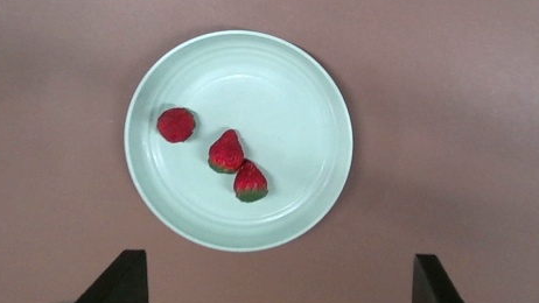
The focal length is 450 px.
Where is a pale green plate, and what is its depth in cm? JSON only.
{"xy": [284, 74], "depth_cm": 40.5}
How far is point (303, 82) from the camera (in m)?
0.404
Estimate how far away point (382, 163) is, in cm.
42.7
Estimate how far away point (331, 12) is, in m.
0.402
